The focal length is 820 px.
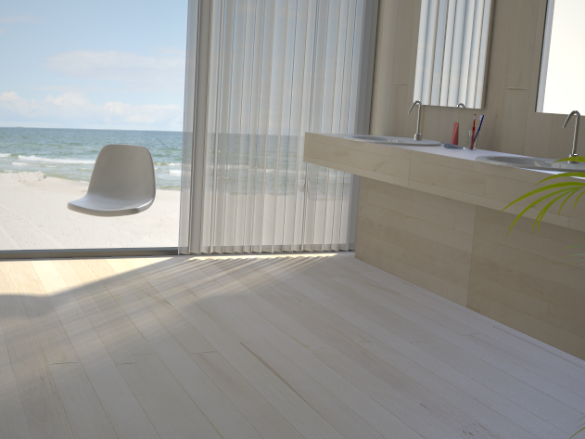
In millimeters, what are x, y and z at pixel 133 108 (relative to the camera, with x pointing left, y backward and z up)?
(2827, -14637, 1984)

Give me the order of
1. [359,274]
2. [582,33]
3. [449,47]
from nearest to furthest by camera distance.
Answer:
[582,33] → [449,47] → [359,274]

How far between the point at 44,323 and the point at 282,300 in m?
1.15

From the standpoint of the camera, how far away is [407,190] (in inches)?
181

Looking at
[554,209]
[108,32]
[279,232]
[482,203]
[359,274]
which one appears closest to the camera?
[554,209]

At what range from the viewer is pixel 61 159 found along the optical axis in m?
14.5

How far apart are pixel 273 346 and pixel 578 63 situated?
1788mm

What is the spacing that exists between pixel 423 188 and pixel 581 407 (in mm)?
1258

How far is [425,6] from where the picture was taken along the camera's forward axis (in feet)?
15.2

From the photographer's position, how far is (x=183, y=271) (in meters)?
4.49

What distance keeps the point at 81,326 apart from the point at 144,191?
3.72 ft

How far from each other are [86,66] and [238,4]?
33.7 feet

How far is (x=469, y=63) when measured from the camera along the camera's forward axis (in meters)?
4.23

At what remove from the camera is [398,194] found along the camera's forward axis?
4.68 m

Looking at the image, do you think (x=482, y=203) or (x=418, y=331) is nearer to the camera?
(x=482, y=203)

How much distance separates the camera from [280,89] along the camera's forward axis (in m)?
4.86

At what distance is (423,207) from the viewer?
444 centimetres

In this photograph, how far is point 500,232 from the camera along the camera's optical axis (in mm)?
3838

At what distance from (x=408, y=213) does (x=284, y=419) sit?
7.33 feet

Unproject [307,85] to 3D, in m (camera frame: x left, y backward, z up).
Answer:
(-0.09, -4.95, 0.80)

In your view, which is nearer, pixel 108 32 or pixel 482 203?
pixel 482 203

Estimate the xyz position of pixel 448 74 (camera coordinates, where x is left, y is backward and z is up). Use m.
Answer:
(-0.84, -4.41, 0.78)

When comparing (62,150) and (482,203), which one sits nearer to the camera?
(482,203)
